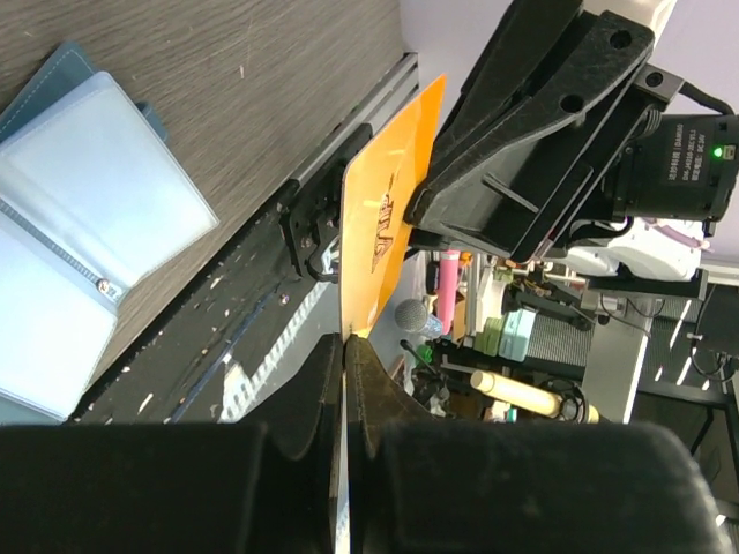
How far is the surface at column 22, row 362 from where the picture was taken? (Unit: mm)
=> 201 mm
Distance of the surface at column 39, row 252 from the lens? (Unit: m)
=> 0.208 m
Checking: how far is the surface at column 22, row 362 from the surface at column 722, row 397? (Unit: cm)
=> 565.2 cm
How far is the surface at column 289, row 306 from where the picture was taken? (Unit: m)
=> 0.445 m
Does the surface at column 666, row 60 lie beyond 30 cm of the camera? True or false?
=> True
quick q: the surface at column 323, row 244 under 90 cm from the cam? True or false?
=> True
